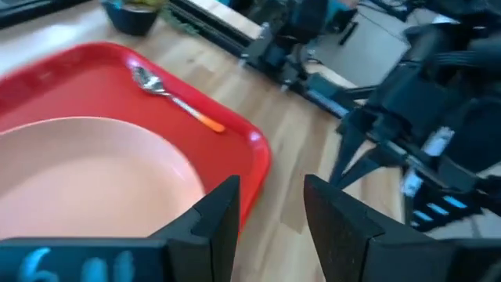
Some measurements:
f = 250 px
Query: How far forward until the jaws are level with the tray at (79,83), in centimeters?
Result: The approach-axis offset between the TCP and the tray at (79,83) is 28.7 centimeters.
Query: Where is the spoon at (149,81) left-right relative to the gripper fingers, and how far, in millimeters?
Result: The horizontal offset in the image from the tool tip to the spoon at (149,81) is 180 millimeters to the left.
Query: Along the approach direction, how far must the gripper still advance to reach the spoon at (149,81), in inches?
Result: Along where the gripper points, the separation between its tips and the spoon at (149,81) is 12.9 inches.
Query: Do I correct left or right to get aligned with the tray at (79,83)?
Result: With the gripper as reference, the tray at (79,83) sits to the left.
